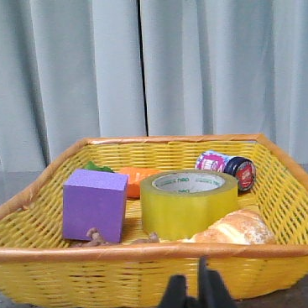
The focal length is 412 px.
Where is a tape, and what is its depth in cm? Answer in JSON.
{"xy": [188, 201], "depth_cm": 41.2}
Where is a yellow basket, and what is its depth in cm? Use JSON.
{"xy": [23, 239], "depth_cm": 37.0}
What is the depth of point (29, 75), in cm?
75.2
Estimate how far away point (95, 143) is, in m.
0.619
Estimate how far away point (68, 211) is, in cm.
41.7
